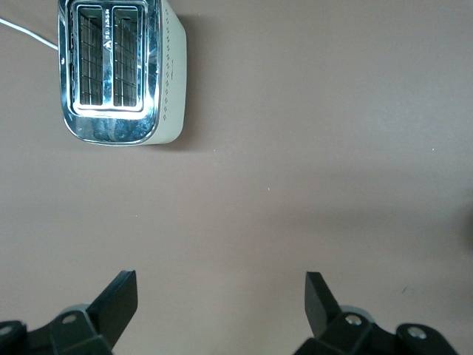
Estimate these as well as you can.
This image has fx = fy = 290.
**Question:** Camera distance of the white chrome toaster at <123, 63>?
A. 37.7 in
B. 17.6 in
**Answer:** B

